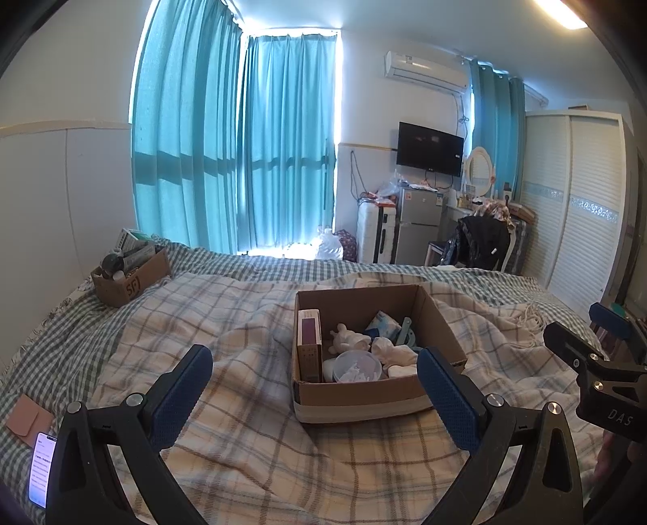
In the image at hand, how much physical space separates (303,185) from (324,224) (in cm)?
45.3

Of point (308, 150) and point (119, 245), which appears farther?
point (308, 150)

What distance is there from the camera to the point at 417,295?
413 mm

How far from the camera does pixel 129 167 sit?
0.679 meters

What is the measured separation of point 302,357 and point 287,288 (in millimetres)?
291

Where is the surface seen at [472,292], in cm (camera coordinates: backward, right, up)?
(-56.7, 42.2, -4.1)

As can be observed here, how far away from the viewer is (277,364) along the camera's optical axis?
1.162ft

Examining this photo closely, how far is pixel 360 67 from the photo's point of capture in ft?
5.719

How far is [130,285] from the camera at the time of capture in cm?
49.7

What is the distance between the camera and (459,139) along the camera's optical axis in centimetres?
192.7

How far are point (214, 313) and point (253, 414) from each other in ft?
0.815

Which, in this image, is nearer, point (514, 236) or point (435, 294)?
point (435, 294)

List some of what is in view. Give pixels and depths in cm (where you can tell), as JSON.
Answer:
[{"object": "white figurine", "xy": [349, 341], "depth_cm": 37.7}, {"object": "plaid blanket", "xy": [227, 323], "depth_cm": 44.4}, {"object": "lit phone", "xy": [41, 468]}, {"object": "purple carton", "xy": [309, 343], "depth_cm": 30.3}, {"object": "blue packet", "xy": [382, 323], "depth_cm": 40.0}, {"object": "cardboard box", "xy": [364, 394], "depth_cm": 25.2}]

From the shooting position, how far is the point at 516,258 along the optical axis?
6.651 feet

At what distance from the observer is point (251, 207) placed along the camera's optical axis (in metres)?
2.372

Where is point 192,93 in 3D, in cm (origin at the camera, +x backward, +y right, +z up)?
(-105.3, -72.5, 109.6)

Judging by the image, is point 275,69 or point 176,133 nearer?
point 176,133

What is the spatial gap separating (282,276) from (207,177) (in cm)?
130.0
